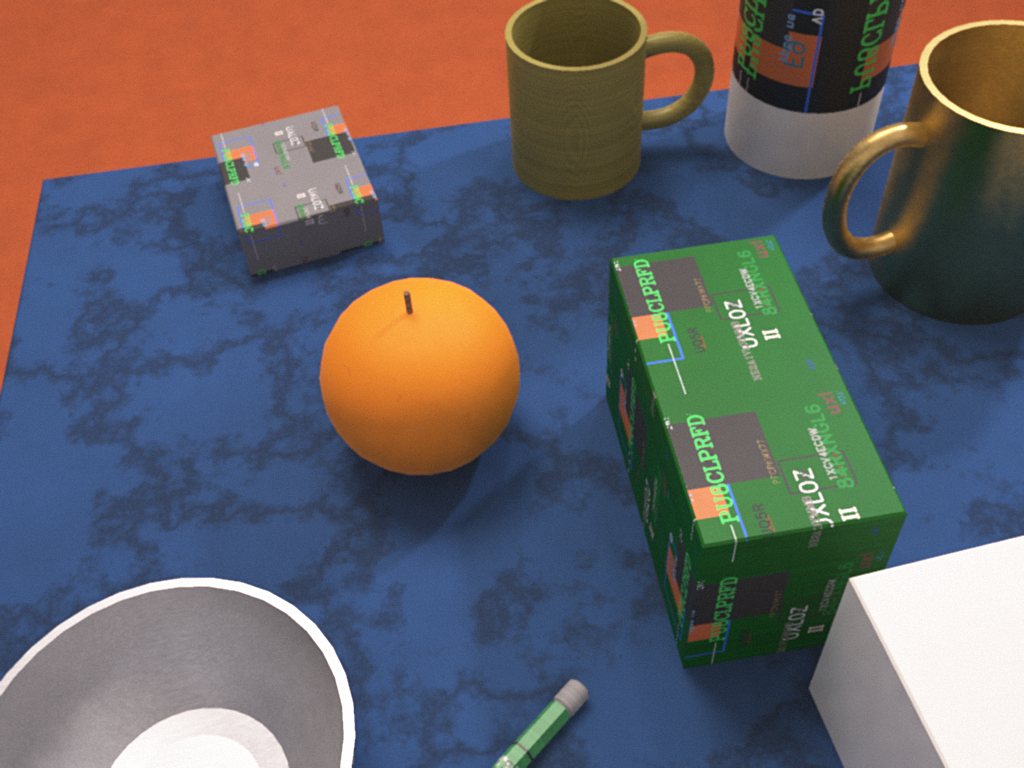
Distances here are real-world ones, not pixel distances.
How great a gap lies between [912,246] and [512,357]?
18.8 cm

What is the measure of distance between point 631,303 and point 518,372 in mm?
60

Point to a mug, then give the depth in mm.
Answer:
(588,105), 511 mm

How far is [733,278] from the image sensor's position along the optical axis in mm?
397

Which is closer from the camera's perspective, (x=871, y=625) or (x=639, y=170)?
(x=871, y=625)

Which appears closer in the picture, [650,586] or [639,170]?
[650,586]

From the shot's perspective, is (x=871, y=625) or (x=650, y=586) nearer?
(x=871, y=625)

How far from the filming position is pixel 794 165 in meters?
0.551

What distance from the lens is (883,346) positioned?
1.577 feet

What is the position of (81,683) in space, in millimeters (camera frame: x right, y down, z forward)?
(-145, 101, 367)

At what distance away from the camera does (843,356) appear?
1.568 feet

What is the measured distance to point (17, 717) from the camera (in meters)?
0.350

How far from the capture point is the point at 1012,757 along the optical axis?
0.936ft

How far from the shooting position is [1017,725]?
291 millimetres

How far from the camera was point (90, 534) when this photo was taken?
0.436m

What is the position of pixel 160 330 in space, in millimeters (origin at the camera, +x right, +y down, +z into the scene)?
(-164, -25, 508)

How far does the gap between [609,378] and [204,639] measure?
188mm

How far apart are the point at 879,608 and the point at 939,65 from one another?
261 mm
